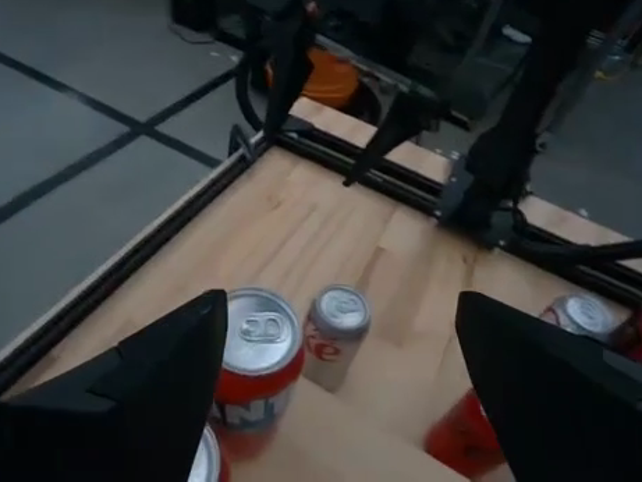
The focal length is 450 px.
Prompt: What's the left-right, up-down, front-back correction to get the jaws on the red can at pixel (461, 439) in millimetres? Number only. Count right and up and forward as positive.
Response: [134, -264, 229]

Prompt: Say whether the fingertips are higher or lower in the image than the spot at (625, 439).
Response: higher

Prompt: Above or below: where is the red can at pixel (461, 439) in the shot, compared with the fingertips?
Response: below

